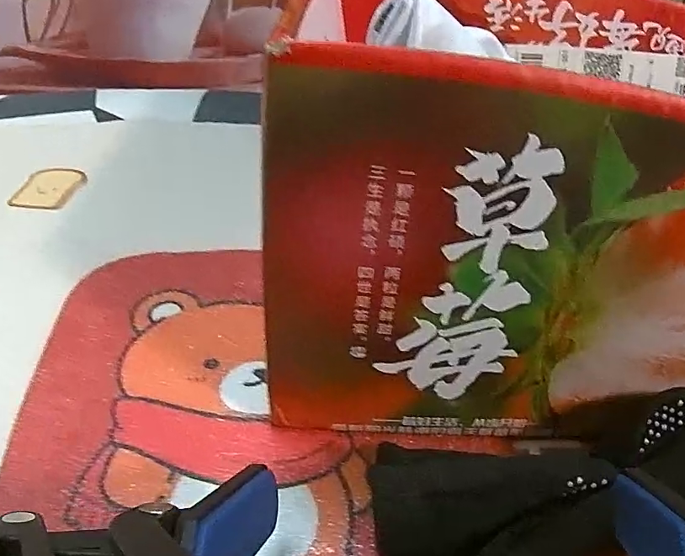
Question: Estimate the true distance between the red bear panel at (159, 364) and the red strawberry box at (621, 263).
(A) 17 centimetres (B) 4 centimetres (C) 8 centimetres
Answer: A

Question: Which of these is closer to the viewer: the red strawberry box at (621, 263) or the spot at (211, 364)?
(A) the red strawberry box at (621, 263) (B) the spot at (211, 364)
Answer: A

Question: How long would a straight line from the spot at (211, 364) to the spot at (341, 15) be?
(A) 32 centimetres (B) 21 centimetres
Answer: B

